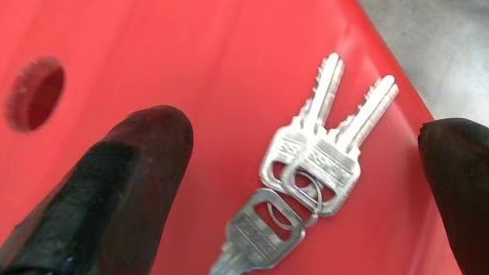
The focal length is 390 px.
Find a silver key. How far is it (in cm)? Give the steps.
Location: (291, 138)
Opposite edges: (265, 184), (343, 68)
Apparent size = sqrt((343 - 265)^2 + (184 - 68)^2) = 140 px
Physical size ≈ 4.1 cm
Distance = focal length * physical size / apparent size = 390 * 4.1 / 140 = 11.4 cm
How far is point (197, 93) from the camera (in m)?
0.13
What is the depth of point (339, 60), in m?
0.12
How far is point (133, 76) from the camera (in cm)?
13.9
